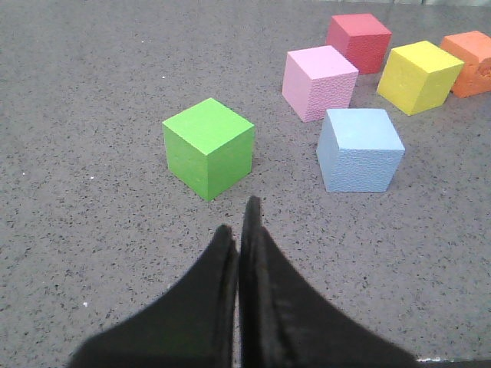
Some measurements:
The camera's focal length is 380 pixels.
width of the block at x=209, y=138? 9.1 centimetres
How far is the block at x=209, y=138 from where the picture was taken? 32.5 centimetres
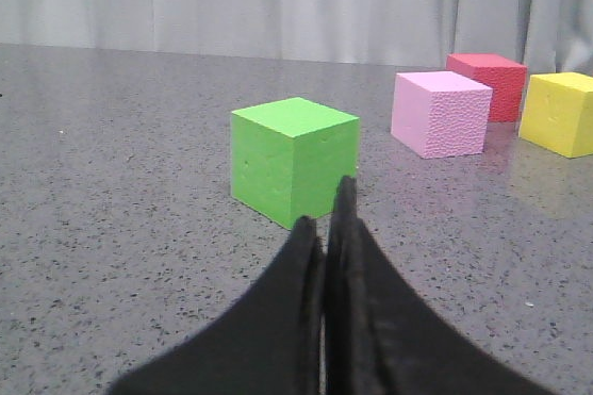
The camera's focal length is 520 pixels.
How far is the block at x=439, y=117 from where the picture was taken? 43.3 centimetres
